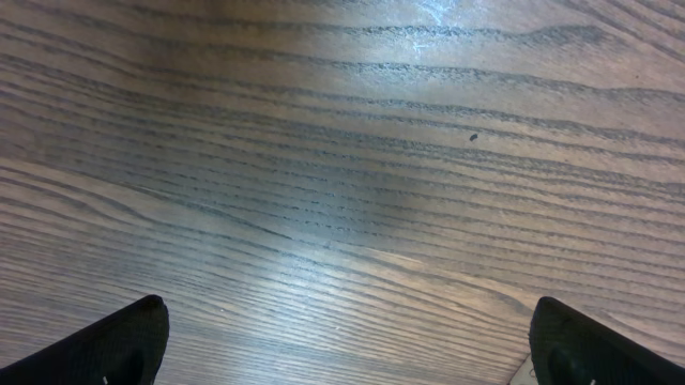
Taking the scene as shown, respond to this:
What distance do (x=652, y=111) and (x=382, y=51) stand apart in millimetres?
119

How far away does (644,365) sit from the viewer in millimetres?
61

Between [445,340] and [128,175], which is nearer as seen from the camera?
[128,175]

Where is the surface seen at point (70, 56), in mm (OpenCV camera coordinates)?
(-96, -48, 121)

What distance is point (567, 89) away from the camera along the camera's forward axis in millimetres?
138

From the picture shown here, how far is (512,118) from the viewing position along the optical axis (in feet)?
0.47

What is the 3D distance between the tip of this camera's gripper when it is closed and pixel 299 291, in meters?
0.09

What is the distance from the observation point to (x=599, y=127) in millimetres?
147

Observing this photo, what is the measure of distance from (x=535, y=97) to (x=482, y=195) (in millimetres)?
46

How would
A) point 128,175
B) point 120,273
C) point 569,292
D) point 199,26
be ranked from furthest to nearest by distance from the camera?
point 569,292 > point 120,273 > point 128,175 > point 199,26

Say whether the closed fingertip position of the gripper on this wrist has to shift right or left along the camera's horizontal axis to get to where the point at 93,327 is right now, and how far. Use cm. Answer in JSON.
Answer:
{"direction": "left", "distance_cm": 5.1}

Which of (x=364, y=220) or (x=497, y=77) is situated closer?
(x=497, y=77)

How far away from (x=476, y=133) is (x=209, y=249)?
13.0cm

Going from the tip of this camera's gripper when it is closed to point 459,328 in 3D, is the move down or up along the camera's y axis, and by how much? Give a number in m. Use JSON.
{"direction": "down", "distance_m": 0.043}

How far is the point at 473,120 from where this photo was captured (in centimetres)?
14.1

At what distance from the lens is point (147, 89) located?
128 millimetres

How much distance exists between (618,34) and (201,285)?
8.14 inches

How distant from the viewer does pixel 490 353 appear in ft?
0.68

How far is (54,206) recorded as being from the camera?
0.479ft

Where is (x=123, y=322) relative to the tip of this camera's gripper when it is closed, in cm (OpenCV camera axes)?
(-4.7, -0.6, -2.0)

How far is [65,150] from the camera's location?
0.445 feet

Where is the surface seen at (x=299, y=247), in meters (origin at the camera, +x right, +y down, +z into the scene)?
(-0.021, 0.025, 0.164)

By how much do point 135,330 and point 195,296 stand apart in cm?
10.3

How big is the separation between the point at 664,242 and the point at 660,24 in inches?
4.38

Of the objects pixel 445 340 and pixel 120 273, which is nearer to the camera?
pixel 120 273

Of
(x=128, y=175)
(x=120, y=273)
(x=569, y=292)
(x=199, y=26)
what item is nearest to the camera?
(x=199, y=26)

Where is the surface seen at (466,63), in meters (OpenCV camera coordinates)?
(0.046, -0.049, 0.131)
